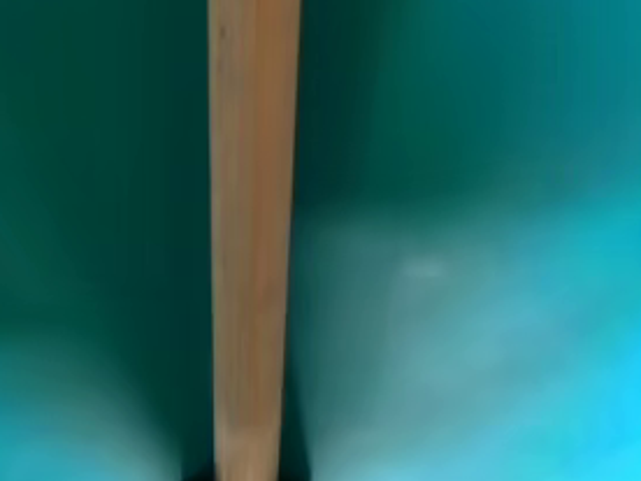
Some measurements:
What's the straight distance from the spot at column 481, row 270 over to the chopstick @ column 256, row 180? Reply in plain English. My estimate is 2.7 centimetres.
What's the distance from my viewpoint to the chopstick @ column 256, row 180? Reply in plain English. The chopstick @ column 256, row 180 sits about 7.0 centimetres away.
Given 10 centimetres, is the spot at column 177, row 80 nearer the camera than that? Yes.
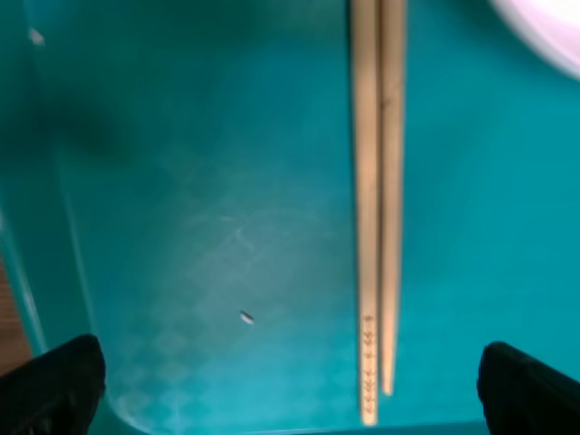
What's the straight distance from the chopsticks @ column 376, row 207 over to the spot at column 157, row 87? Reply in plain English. My estimate is 8.2 centimetres.
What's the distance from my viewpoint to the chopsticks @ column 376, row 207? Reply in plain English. The chopsticks @ column 376, row 207 sits about 14.1 centimetres away.
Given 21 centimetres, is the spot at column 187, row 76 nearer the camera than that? Yes.
